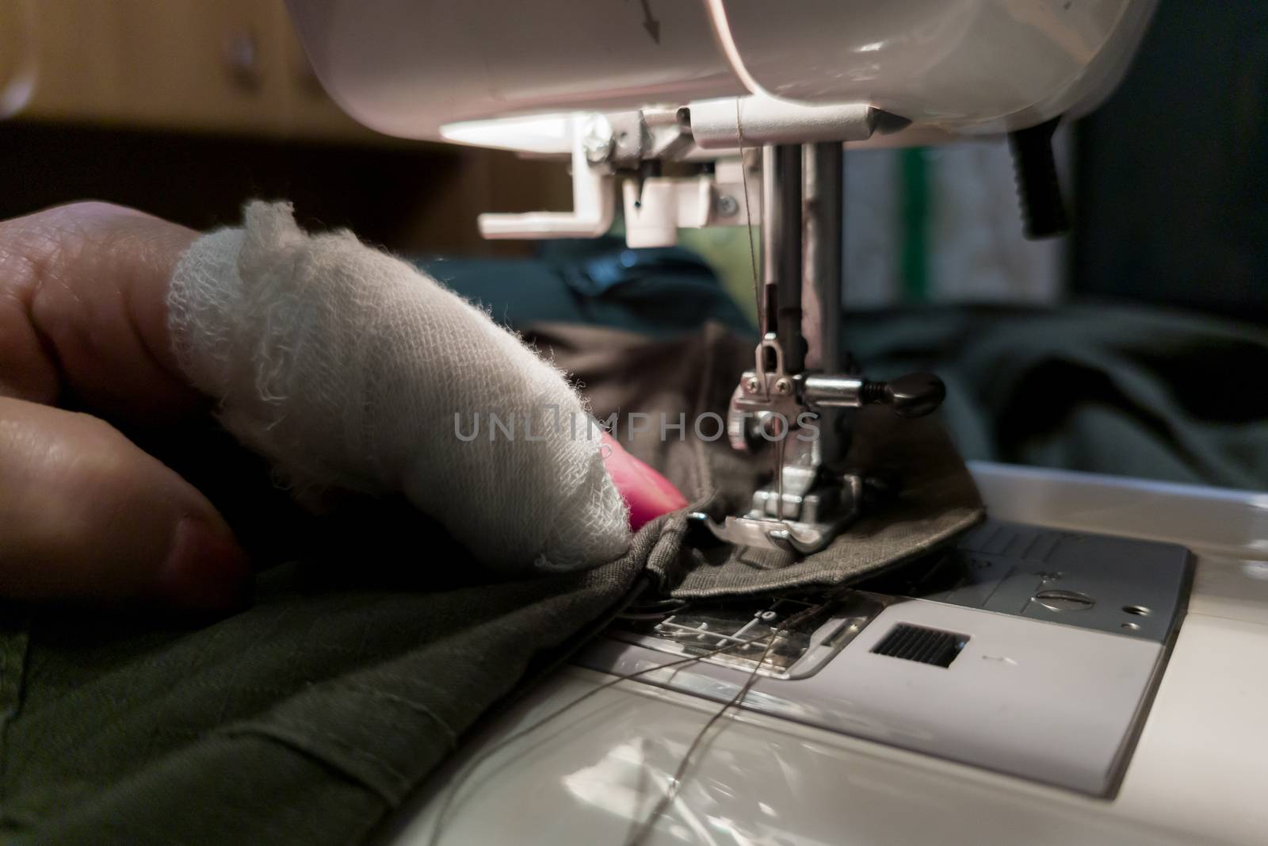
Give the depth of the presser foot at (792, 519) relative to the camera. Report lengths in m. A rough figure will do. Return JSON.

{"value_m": 0.19}

